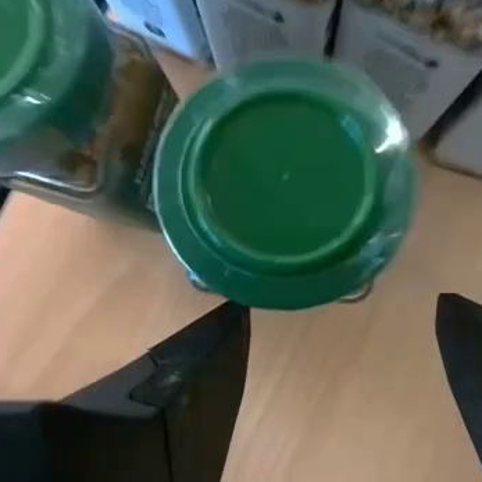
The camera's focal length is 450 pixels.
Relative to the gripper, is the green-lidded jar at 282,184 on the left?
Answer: Yes
